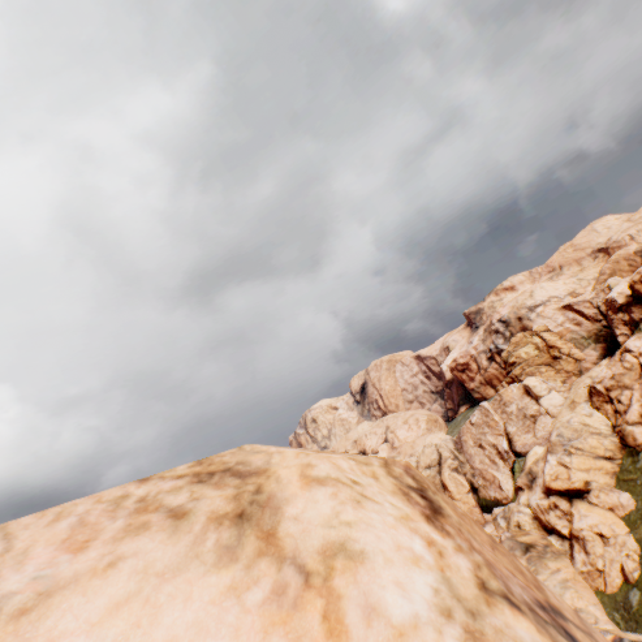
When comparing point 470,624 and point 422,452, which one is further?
point 422,452

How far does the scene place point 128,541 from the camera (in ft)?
9.03

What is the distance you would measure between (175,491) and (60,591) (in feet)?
3.00

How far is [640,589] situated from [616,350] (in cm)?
2098

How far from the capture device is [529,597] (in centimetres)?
296

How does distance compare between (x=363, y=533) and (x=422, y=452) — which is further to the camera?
(x=422, y=452)

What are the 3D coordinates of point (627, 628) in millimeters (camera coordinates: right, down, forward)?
(16461, 16448, 22051)

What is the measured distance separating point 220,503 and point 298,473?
625 mm

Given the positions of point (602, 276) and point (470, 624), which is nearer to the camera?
point (470, 624)

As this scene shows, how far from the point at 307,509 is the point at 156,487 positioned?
1.22 meters

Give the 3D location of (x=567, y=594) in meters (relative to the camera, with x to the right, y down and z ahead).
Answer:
(14.54, 16.05, 24.30)

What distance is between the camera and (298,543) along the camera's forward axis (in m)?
2.71

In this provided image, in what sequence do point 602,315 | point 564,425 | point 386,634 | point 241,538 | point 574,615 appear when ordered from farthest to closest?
1. point 602,315
2. point 564,425
3. point 574,615
4. point 241,538
5. point 386,634

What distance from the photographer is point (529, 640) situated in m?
2.36

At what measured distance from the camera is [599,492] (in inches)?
1109

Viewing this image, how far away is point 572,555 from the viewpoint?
27.5 m

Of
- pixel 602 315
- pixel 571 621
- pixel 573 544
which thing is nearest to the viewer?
pixel 571 621

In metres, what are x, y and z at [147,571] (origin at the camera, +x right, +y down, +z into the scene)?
(-1.00, 1.45, 2.54)

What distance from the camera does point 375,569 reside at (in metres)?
2.53

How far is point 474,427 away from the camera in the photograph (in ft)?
134

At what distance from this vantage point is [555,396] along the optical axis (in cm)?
3754

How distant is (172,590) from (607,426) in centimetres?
3786

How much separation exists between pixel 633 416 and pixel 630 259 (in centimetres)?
1661
